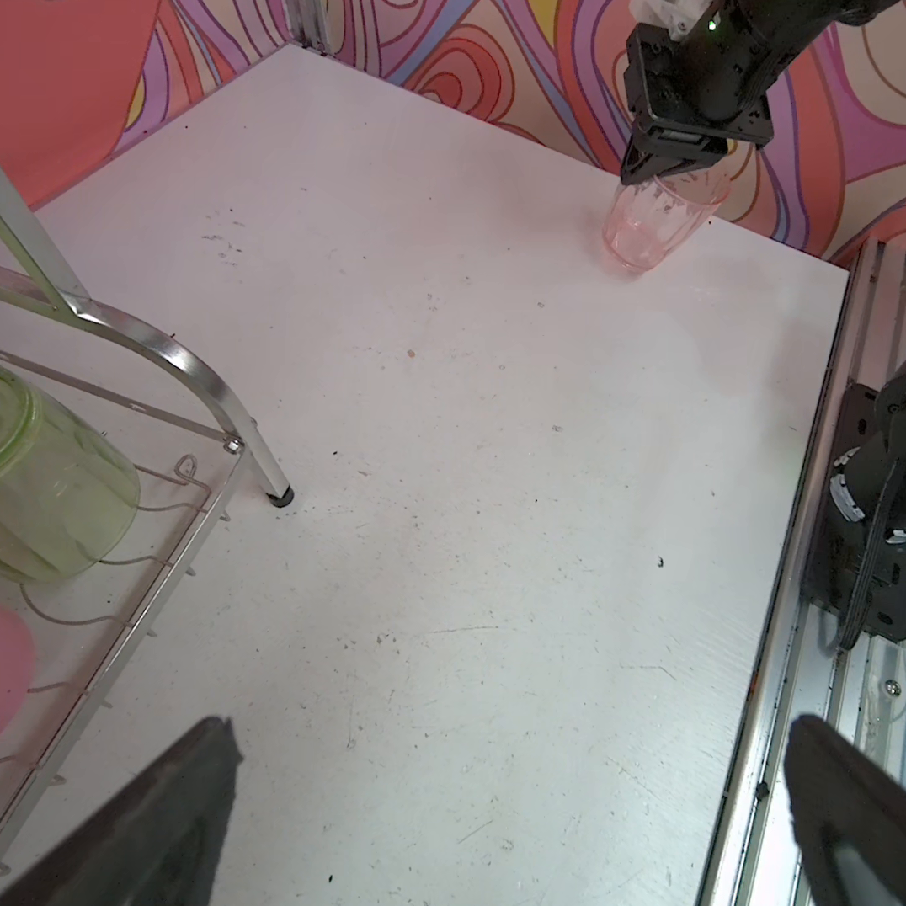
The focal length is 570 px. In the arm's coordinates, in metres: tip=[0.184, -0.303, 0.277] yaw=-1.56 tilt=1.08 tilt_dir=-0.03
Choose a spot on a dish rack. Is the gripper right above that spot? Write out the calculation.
Dish rack: pixel (169, 357)
Going straight down, the gripper lands at: (464, 825)
Offset right in the image ≈ -0.156 m
Offset up in the image ≈ 0.178 m
Image right, in the arm's axes = (cos(yaw), sin(yaw)) = (cos(-1.56), sin(-1.56)) = (0.011, -1.000)
Image up, in the arm's axes = (-sin(yaw), cos(yaw)) = (1.000, 0.011)
Move = offset right * image right + offset up * image up = -0.156 * (0.011, -1.000) + 0.178 * (1.000, 0.011) = (0.176, 0.158) m
New position = tip + move = (0.184, -0.303) + (0.176, 0.158) = (0.360, -0.145) m
Distance to move = sqrt(0.176^2 + 0.158^2) = 0.237 m
Lined up (within 0.02 m)? 0.237 >= 0.02, so no
